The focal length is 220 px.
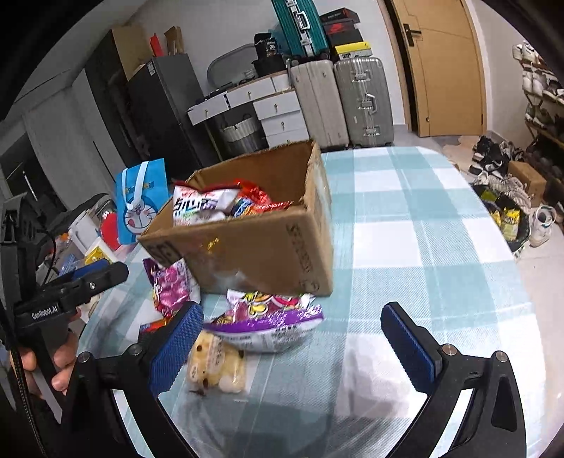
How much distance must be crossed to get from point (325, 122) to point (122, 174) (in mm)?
1590

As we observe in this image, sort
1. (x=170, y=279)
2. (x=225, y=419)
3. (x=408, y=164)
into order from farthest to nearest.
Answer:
1. (x=408, y=164)
2. (x=170, y=279)
3. (x=225, y=419)

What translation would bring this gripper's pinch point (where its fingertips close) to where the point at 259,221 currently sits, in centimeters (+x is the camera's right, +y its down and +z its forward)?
(-2.7, -5.4, 3.8)

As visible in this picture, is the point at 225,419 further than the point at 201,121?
No

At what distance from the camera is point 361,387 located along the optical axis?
0.151 metres

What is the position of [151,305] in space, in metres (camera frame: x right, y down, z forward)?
(-0.235, 0.103, 0.295)

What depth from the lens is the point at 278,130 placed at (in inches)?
70.44

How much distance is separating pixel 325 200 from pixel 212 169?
0.658 ft

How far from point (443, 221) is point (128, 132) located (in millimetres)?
3274

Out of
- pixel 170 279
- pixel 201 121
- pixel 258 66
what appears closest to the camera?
pixel 170 279

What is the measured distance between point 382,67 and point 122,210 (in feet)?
6.162

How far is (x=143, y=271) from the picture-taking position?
1.226ft

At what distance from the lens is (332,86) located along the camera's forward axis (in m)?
1.371

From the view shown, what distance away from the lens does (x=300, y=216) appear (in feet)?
0.520

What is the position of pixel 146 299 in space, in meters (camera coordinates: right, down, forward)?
(-0.258, 0.099, 0.310)

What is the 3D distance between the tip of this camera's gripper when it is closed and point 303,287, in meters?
0.095

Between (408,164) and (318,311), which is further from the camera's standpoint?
(408,164)

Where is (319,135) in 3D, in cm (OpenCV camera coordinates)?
(23.7, -95.9, 173.3)

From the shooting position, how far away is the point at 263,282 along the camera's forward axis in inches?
9.04

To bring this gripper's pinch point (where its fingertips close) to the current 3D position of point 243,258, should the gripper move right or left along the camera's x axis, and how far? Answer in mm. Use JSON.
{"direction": "left", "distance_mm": 48}

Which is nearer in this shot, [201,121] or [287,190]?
[287,190]

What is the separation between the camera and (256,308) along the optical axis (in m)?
0.176

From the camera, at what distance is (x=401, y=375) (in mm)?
146

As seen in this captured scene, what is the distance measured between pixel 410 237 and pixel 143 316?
423 millimetres

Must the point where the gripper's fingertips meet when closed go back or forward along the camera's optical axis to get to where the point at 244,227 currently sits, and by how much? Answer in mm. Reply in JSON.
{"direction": "forward", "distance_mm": 45}

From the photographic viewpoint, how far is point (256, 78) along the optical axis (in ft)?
5.144

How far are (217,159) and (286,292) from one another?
246.4 cm
